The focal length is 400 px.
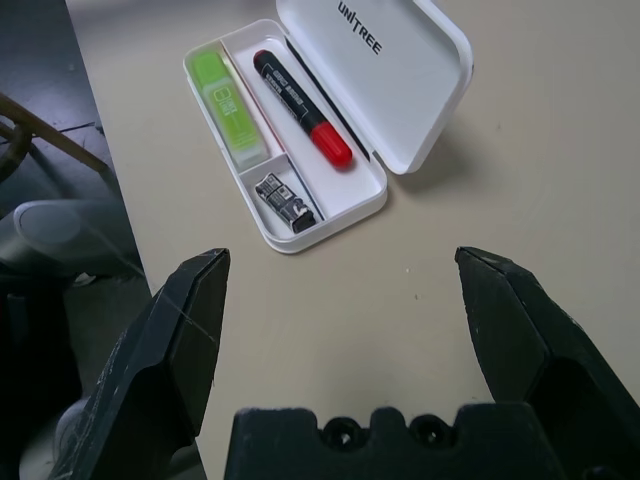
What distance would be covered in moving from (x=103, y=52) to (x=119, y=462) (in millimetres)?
383

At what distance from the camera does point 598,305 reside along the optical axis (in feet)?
0.701

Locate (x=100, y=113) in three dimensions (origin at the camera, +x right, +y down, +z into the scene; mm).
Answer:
(-174, -103, 318)

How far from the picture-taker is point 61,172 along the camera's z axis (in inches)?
54.42

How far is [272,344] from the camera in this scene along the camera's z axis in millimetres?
225

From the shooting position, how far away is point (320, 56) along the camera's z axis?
29.4 cm

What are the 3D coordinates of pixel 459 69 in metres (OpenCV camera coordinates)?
(0.069, -0.081, 0.186)

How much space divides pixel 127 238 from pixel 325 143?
1.048ft

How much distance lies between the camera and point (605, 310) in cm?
21.2

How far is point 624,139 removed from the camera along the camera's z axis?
252mm

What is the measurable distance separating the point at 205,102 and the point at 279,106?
0.187ft

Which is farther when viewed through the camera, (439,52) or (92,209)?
(92,209)

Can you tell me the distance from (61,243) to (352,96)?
34.6 centimetres

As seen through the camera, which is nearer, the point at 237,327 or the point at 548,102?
the point at 237,327

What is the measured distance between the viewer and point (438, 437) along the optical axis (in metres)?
0.061

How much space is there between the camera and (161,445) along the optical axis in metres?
0.078

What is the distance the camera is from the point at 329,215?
251 millimetres

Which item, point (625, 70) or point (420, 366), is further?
point (625, 70)

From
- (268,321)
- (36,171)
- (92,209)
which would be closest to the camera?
(268,321)

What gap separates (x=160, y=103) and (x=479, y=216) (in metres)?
0.255

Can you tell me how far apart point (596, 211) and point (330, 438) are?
247 mm

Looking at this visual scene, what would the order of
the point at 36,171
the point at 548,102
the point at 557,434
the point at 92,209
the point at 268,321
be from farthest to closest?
the point at 36,171 → the point at 92,209 → the point at 548,102 → the point at 268,321 → the point at 557,434

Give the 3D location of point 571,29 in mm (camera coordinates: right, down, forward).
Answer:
(195, -159, 295)
